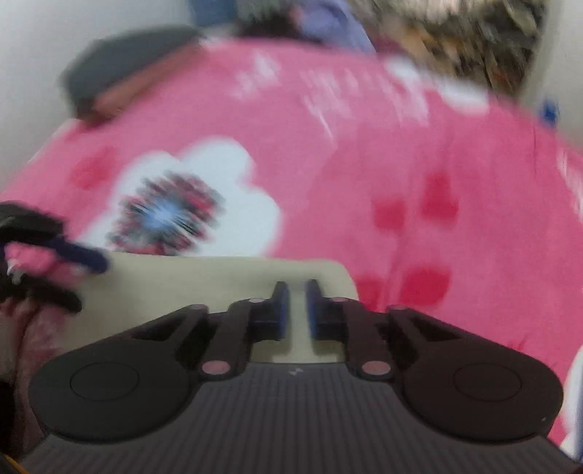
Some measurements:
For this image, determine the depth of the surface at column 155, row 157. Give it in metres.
about 0.354 m
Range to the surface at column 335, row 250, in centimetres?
about 24.4 cm
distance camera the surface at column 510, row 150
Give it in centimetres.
about 30.5 cm
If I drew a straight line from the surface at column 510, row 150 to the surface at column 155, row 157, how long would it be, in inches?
about 21.3 in
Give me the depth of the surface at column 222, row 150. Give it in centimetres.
about 34.0 cm
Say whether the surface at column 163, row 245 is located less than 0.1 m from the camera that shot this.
no
